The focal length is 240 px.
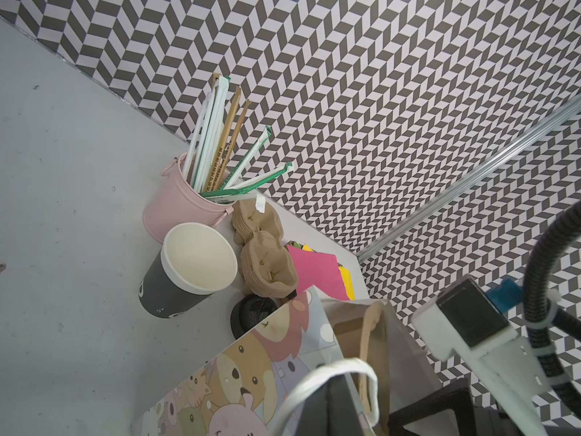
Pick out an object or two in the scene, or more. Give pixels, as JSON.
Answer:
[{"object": "lidless dark cup", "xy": [189, 271]}, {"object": "white paper bag", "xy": [249, 377]}]

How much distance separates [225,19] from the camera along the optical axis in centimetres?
50.0

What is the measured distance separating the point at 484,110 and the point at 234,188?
2.396 feet

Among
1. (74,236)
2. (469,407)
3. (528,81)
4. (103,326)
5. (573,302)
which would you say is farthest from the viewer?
(528,81)

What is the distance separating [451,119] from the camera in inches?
25.92

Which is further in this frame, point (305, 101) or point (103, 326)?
point (305, 101)

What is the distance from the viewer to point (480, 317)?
0.406 ft

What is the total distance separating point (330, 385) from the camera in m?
0.074

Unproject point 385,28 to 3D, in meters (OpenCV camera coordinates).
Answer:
(0.204, -0.372, 0.520)

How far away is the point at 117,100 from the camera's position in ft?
1.789

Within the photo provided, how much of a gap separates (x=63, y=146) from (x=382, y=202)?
30.76 inches

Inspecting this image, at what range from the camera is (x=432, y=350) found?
134 millimetres

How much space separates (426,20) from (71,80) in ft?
2.240

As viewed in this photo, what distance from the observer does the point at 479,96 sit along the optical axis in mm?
622

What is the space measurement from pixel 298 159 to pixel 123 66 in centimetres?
39.1

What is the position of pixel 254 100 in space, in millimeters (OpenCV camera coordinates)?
(-73, -245, 586)

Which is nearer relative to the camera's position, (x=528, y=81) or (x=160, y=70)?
(x=160, y=70)

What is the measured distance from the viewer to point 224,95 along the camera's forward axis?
379 mm
